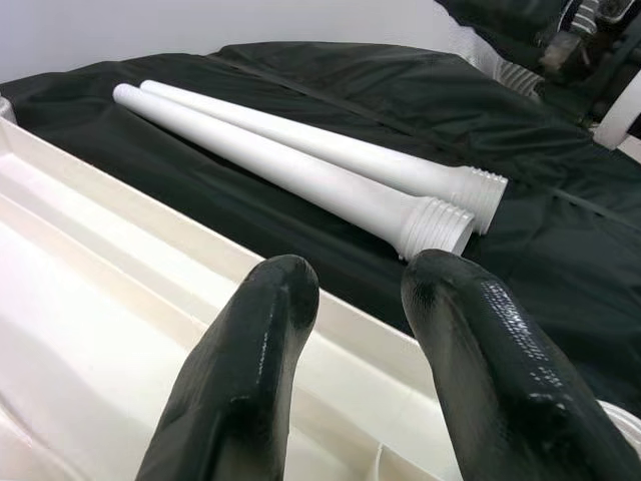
Prompt: Give the depth of the spot at pixel (395, 155) relative to the camera.
Options: 27 centimetres | 49 centimetres | 90 centimetres
Response: 27 centimetres

Prompt: Check: the spot at pixel (231, 259) nearer than 50 centimetres to camera?
Options: No | Yes
Response: Yes

Prompt: What's the z-distance of the spot at pixel (57, 196) from the camera?
Options: 24 centimetres | 12 centimetres
Response: 24 centimetres

Prompt: What's the distance to the spot at pixel (436, 359) from the camera position?
Options: 4 centimetres | 6 centimetres | 8 centimetres | 12 centimetres
Response: 8 centimetres

Prompt: am i right that the spot at pixel (112, 293) is further from camera than the spot at pixel (268, 326)
Options: Yes | No
Response: Yes

Prompt: How far from the spot at pixel (231, 259) is the spot at pixel (395, 155)?
Options: 27 centimetres | 19 centimetres | 9 centimetres | 13 centimetres
Response: 13 centimetres

